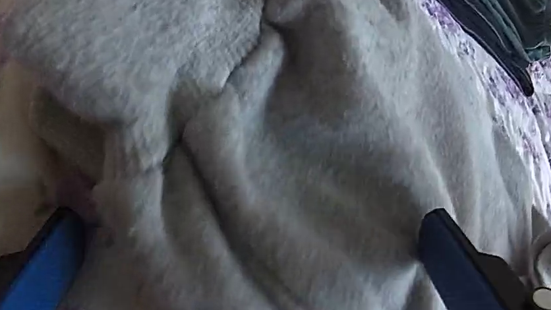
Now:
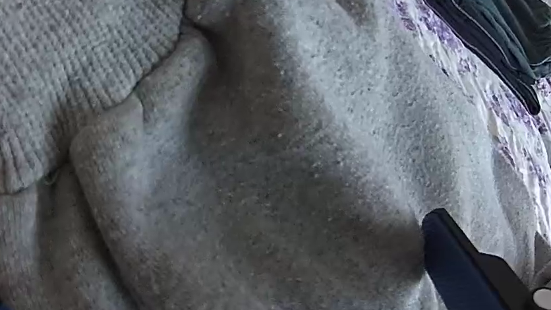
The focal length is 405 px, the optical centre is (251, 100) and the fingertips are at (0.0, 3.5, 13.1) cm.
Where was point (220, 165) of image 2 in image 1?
[292, 140]
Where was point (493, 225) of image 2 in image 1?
[497, 194]
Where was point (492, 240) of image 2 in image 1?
[496, 207]
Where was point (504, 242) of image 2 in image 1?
[506, 210]
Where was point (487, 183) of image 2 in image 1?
[491, 157]
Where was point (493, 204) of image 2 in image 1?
[496, 176]
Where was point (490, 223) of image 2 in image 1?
[494, 193]
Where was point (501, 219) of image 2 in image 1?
[503, 190]
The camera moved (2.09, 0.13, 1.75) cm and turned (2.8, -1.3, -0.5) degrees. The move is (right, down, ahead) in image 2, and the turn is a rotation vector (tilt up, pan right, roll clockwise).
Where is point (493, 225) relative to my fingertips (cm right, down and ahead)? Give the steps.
Match in image 1: (497, 194)
Lens distortion: too large to triangulate
Estimated depth ≈ 16.9 cm
Right of the camera ≈ 12.1 cm
Down from the camera ≈ 6.2 cm
From the fingertips = (right, down, depth) - fingertips = (12.1, 6.2, 16.9) - (0.0, 3.5, 13.1) = (12.1, 2.7, 3.8) cm
Between the fingers? no
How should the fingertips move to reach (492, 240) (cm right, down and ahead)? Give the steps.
Match in image 1: (496, 207)
Lens distortion: too large to triangulate
Estimated depth ≈ 16.3 cm
Right of the camera ≈ 11.7 cm
Down from the camera ≈ 6.8 cm
From the fingertips = (right, down, depth) - fingertips = (11.7, 6.8, 16.3) - (0.0, 3.5, 13.1) = (11.7, 3.3, 3.2) cm
Between the fingers? no
